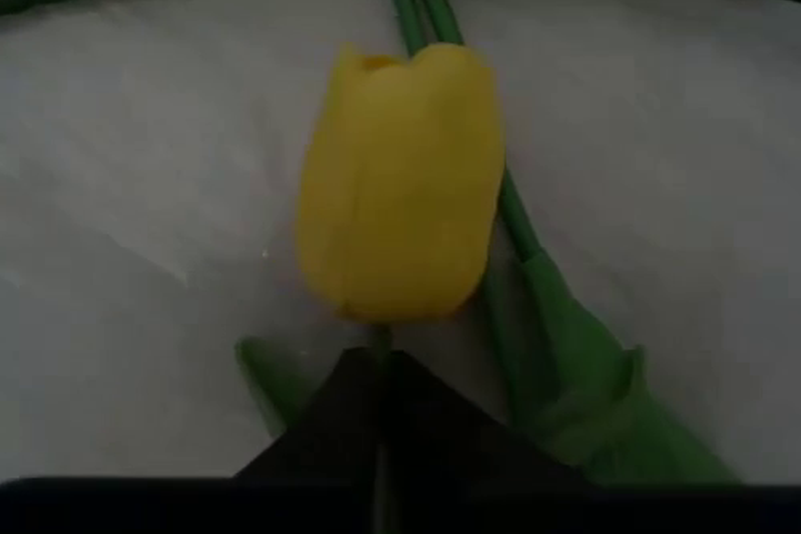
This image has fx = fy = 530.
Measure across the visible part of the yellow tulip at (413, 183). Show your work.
True size ≈ 3.5 cm
Edges: (304, 163), (495, 199)
Size in pixels = sqrt((495 - 304)^2 + (199 - 163)^2) = 194 px
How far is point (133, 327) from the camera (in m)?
0.115
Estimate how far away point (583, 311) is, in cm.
9.9
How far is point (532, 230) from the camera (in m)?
0.099
